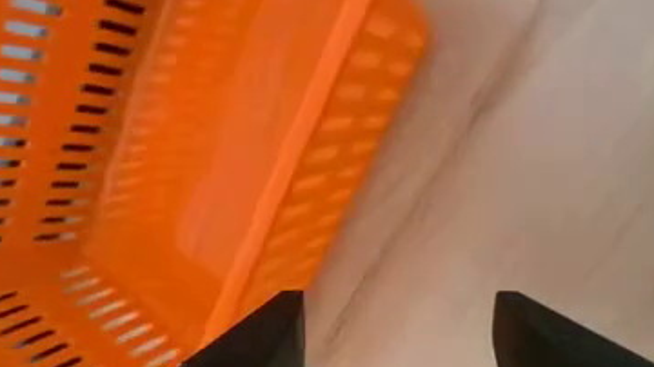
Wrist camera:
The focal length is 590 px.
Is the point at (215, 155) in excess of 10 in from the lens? no
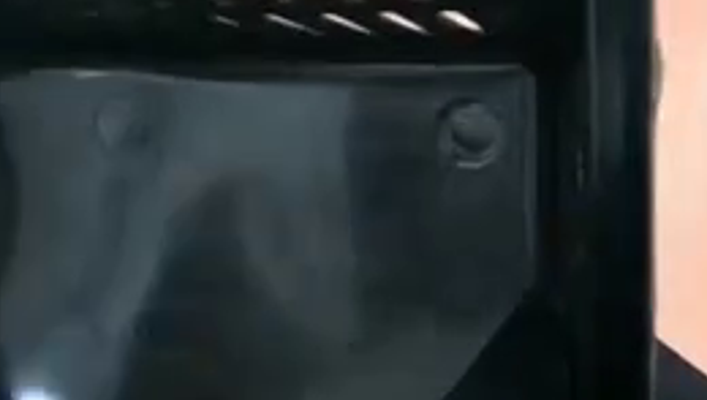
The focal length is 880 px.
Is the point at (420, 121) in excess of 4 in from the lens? yes
